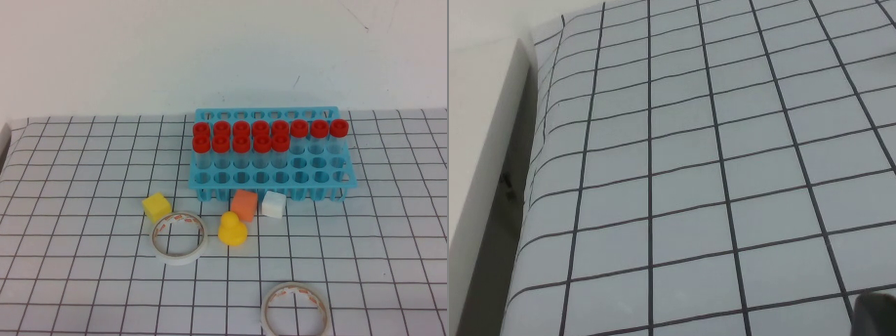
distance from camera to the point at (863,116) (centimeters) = 38.3
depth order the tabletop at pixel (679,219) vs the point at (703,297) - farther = tabletop at pixel (679,219)
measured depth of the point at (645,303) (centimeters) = 30.8
